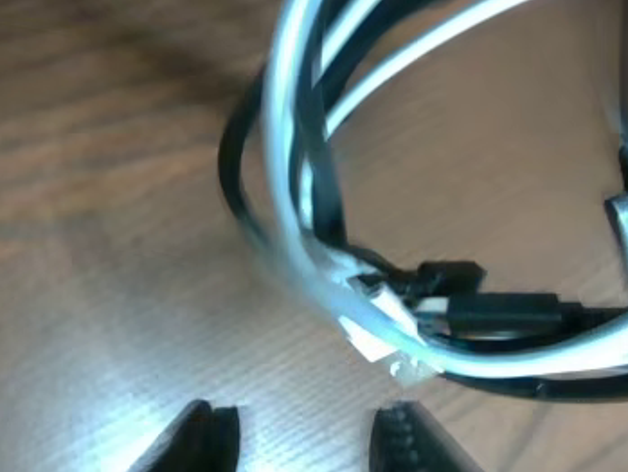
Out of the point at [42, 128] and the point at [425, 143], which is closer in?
The point at [42, 128]
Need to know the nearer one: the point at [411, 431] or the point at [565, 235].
The point at [411, 431]
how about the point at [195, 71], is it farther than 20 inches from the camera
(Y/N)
N
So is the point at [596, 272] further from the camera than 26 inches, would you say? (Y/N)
N
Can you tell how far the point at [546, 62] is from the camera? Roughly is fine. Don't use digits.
Thirteen inches
